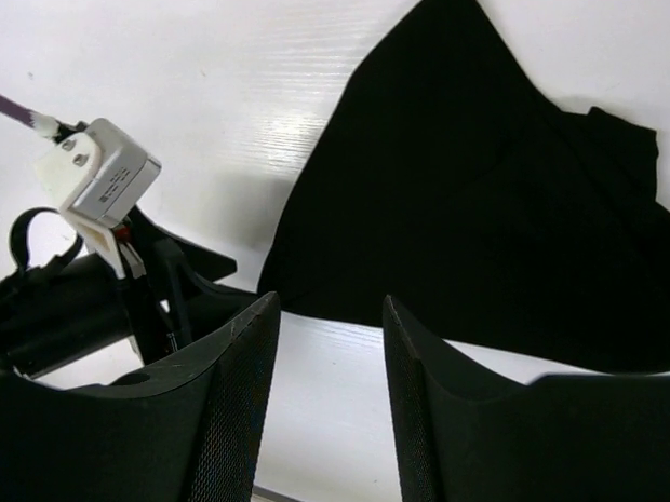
- farther from viewpoint the surface at column 391, row 234 vs the surface at column 148, row 387: the surface at column 391, row 234
- depth to the surface at column 463, row 325: 32.5 centimeters
- the surface at column 66, row 370 camera distance: 52.5 centimeters
- the surface at column 566, row 29 minus the surface at column 252, row 379 depth: 15.8 centimeters
- viewer distance to the surface at column 419, row 403: 7.2 centimeters
- est. distance the surface at column 66, row 370 to the surface at column 391, row 234: 45.1 centimeters
